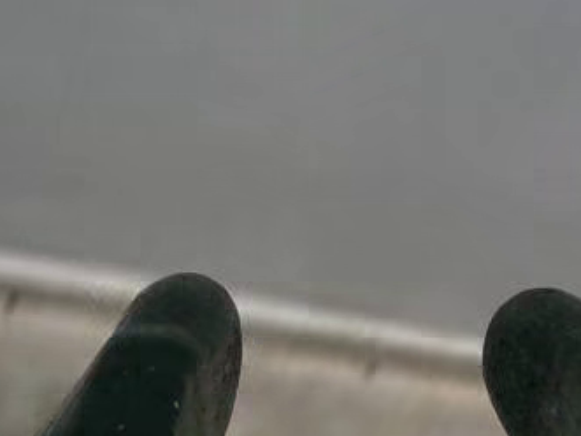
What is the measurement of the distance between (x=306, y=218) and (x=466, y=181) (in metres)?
0.123

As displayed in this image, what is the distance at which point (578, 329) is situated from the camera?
0.083 m

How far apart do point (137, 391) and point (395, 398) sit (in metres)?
0.688

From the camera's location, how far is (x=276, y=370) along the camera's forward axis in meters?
0.725

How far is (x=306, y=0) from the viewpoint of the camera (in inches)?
12.82

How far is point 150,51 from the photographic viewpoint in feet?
1.236

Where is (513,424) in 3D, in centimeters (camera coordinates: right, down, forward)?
(3.1, 2.9, 9.8)

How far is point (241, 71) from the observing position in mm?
377

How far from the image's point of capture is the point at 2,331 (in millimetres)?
715

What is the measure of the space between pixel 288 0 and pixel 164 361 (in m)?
0.279

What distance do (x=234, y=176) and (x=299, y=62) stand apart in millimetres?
127

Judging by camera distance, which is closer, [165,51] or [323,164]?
[165,51]

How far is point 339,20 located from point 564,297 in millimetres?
258

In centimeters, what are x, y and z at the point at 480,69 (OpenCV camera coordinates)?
(9.2, -7.1, 34.4)

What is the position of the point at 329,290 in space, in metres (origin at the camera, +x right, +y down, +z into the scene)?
(0.034, 0.063, 0.620)

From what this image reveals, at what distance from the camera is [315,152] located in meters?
0.432

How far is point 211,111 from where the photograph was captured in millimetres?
414

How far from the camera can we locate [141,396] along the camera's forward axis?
0.067 meters

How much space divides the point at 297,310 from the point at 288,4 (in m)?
0.382
